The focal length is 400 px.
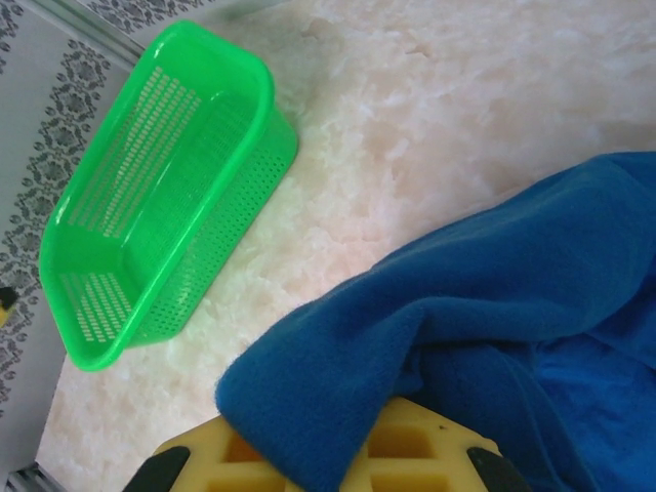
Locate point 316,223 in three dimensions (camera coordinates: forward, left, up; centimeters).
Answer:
(42.1, 1.2, 2.8)

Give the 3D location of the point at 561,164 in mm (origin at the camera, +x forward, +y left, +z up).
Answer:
(306, -179, 66)

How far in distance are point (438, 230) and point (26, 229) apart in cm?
63.1

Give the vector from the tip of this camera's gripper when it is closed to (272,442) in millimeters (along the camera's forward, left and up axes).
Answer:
(-29, 10, 5)

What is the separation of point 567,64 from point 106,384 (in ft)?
2.123

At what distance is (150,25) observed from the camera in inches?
25.32

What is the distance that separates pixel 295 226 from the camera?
435mm

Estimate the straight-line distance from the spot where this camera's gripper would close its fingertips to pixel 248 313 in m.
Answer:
0.363

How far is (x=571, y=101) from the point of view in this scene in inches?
12.29

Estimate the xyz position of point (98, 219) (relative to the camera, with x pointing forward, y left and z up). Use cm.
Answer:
(56.6, 32.4, 4.3)

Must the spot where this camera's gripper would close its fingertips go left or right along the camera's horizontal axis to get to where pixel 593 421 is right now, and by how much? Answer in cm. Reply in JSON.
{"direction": "right", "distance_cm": 16.6}

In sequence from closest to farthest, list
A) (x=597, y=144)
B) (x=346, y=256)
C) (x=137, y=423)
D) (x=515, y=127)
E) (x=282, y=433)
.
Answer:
(x=282, y=433)
(x=597, y=144)
(x=515, y=127)
(x=346, y=256)
(x=137, y=423)

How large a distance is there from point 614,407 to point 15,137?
30.98 inches

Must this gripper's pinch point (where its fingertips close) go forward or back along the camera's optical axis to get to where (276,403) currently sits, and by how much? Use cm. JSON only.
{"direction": "back", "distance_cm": 2.5}

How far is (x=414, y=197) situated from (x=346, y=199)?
0.072 metres

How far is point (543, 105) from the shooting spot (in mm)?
323

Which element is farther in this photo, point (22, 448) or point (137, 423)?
point (22, 448)

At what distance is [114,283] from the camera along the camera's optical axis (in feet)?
1.817

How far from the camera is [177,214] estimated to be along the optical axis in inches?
21.65

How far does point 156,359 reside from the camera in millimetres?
509

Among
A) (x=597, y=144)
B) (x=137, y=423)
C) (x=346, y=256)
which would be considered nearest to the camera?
(x=597, y=144)

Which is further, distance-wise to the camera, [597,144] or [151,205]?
[151,205]

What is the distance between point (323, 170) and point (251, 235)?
4.45 inches

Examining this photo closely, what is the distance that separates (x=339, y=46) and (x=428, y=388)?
453 mm

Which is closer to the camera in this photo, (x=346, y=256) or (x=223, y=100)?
(x=346, y=256)

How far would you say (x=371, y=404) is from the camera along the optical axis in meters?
0.069

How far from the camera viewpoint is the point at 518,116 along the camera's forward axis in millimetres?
332
